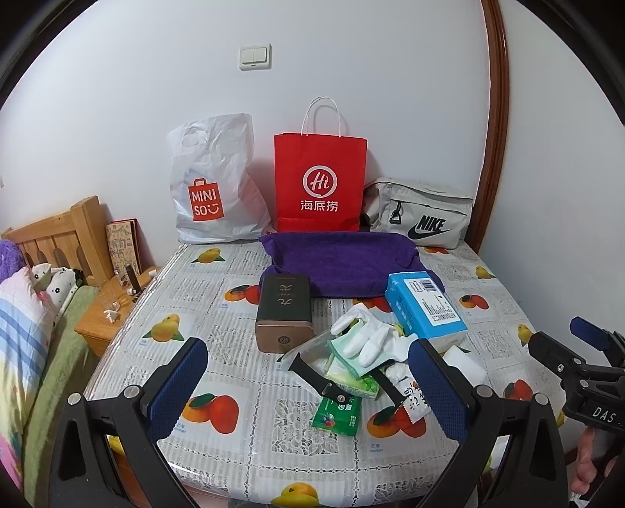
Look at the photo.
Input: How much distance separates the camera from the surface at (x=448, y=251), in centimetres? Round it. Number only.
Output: 64
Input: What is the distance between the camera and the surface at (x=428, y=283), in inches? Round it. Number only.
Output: 16
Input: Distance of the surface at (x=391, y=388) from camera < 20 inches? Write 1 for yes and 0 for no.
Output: 1
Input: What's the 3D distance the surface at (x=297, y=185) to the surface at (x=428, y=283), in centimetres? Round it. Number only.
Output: 38
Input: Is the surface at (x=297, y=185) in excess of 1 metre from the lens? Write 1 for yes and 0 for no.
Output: 0
